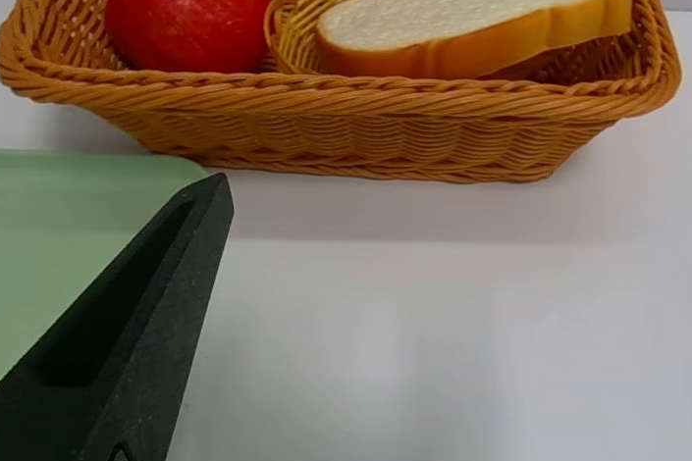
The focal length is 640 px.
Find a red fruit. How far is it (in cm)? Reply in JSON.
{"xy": [187, 2], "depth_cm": 29.7}
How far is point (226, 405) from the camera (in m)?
0.267
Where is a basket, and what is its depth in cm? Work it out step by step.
Position in the image: (370, 127)
Edge pixels: (15, 5), (671, 40)
Apparent size = √((671 - 15)² + (40 - 5)²) = 657 px
True size ≈ 29.4 cm
Depth = focal length × true size / apparent size = 640 × 29.4 / 657 = 28.6 cm
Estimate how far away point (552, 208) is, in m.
0.347
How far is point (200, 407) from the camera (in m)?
0.266
